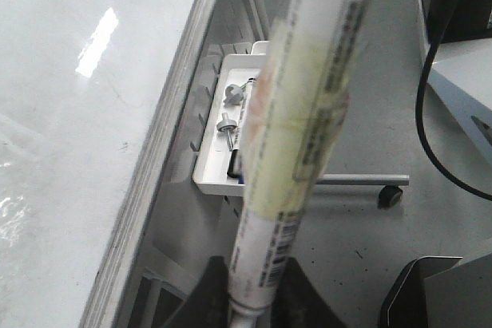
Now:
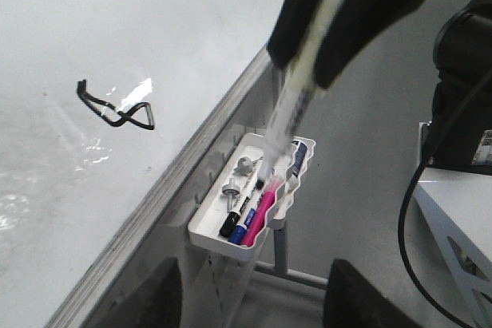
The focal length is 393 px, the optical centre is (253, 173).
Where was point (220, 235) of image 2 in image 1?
[229, 178]
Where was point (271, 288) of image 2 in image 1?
hidden
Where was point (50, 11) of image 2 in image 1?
out of view
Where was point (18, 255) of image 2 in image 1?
[14, 290]
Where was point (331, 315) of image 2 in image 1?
on the gripper
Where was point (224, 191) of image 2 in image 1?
[220, 128]
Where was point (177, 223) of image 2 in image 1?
[181, 178]
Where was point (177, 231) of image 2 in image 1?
[183, 186]
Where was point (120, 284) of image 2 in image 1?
[136, 278]
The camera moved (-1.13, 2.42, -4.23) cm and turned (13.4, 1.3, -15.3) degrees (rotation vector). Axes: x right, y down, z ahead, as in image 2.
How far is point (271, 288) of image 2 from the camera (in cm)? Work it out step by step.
Same point in image 1: hidden, so can't triangulate
Depth by eye ~ 124.0 cm
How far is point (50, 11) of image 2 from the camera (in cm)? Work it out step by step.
Same point in image 1: out of view, so can't triangulate
Depth by eye ~ 29.6 cm
